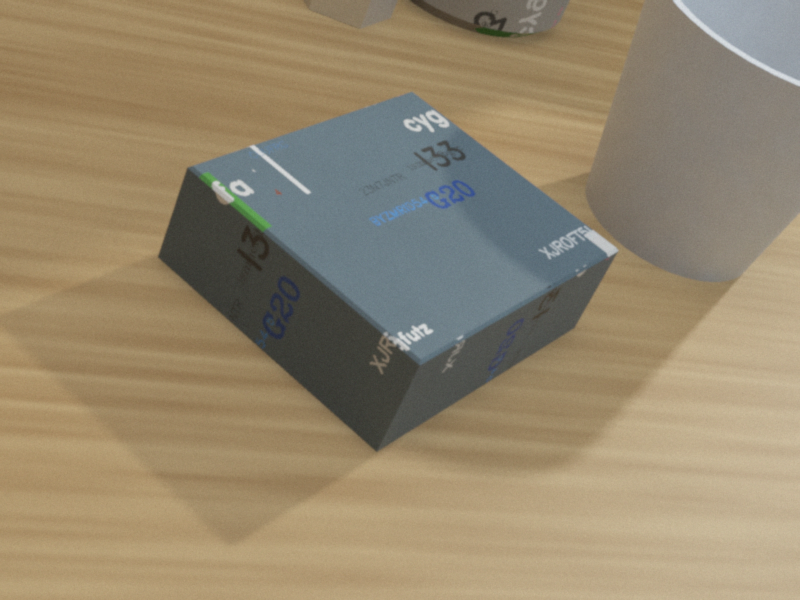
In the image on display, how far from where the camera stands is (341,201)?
14.06 inches

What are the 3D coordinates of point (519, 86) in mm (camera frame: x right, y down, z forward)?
(41, -73, 504)

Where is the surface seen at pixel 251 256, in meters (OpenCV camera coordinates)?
(-0.035, -0.010, 0.343)

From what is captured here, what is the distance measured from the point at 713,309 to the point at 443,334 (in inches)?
5.37

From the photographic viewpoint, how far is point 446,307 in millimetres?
339

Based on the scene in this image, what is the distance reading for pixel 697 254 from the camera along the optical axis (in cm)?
43.9

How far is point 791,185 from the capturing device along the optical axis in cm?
42.0

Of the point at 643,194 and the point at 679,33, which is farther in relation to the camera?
the point at 643,194

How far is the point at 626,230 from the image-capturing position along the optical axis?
44.4 centimetres

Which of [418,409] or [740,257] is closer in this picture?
[418,409]

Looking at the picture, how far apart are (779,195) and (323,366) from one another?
0.158 metres

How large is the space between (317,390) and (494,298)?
4.7 centimetres

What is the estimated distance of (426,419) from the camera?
35.1cm

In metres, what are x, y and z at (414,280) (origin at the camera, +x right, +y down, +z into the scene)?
(0.003, -0.005, 0.343)

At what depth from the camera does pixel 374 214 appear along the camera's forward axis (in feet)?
1.175

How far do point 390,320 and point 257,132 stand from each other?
0.116m

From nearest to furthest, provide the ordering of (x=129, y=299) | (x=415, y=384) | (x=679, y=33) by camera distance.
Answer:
(x=415, y=384) < (x=129, y=299) < (x=679, y=33)

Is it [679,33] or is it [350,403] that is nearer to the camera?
[350,403]

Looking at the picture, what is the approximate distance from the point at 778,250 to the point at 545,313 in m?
0.141

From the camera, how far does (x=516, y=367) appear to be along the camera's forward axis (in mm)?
382

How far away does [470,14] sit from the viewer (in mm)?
512

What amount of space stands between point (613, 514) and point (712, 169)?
11.6 cm

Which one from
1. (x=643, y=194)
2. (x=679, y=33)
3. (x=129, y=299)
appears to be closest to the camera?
(x=129, y=299)
